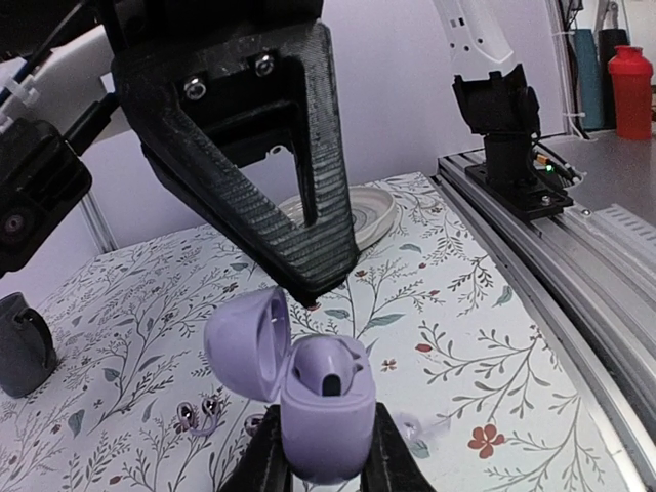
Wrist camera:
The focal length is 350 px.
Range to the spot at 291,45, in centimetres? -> Roughly 9.1 cm.
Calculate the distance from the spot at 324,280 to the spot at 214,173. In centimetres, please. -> Around 3.7 cm.
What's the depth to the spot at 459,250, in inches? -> That's 12.1 in.
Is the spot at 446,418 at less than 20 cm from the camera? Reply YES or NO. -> YES
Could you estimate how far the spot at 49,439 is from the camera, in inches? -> It's 7.6 in away.
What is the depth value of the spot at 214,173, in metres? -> Looks like 0.082 m.
